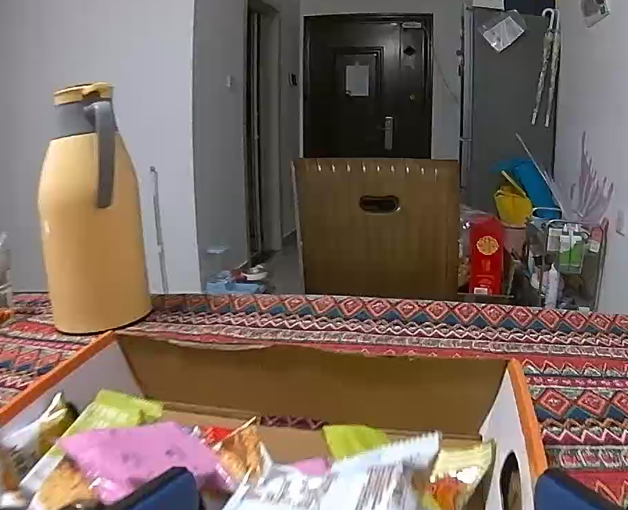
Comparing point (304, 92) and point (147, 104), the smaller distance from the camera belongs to point (147, 104).
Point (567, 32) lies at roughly 2.40 m from the camera.
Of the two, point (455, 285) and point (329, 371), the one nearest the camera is point (329, 371).
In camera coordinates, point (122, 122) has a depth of 2.82 m.
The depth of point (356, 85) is 4.70 m.
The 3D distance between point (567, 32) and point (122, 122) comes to 2.51 m.
